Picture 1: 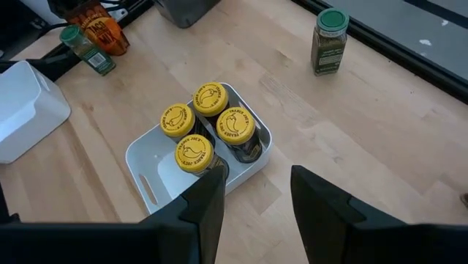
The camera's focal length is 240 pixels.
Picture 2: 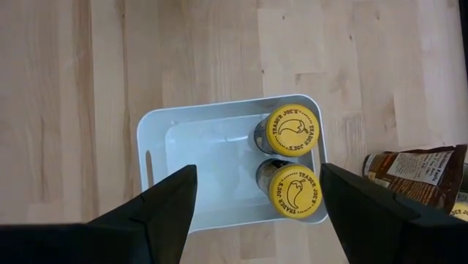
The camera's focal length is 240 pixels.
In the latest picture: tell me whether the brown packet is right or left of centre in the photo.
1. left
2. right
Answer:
2
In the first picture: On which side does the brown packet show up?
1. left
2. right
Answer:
1
